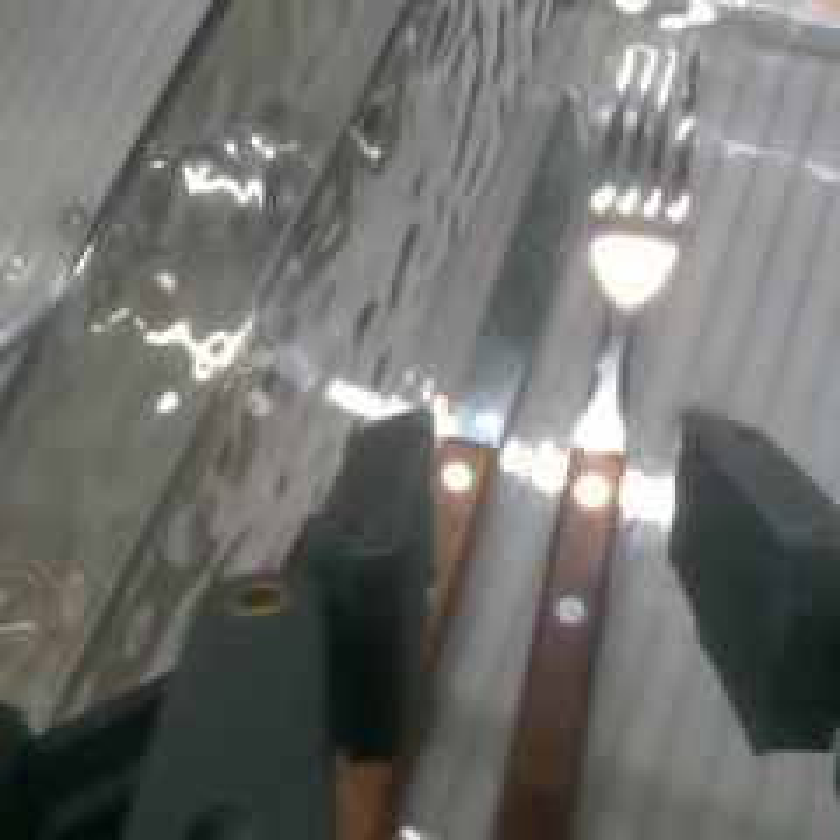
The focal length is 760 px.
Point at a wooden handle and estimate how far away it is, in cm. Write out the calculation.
Pixel: (537, 796)
Opposite edges: (535, 643), (594, 652)
Span in the image = sqrt((594 - 535)^2 + (652 - 643)^2) = 60 px
Actual span ≈ 1.3 cm
Depth = focal length * actual span / span in the image = 760 * 1.3 / 60 = 16.5 cm
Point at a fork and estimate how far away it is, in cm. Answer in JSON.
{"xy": [642, 183], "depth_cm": 20.8}
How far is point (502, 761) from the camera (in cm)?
16.9
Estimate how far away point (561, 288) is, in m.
0.20
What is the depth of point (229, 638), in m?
0.07
